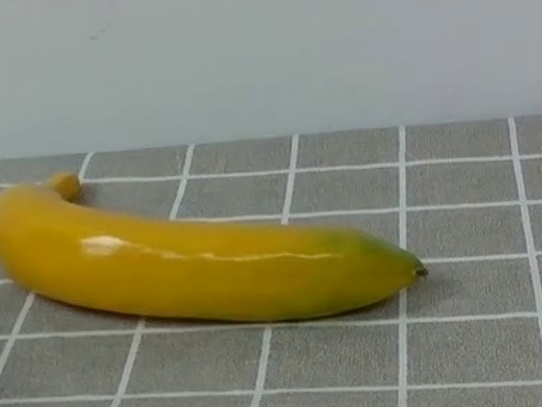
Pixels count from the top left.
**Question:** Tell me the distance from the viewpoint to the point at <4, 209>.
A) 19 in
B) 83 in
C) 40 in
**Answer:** A

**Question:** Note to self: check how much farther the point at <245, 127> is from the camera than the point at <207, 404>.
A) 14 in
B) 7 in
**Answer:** B

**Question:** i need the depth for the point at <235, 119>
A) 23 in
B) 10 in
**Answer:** A

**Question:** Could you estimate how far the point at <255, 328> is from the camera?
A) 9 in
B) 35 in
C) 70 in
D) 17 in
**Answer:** D

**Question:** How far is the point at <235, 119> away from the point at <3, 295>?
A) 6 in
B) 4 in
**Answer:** A

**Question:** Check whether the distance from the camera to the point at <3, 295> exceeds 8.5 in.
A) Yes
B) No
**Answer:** A

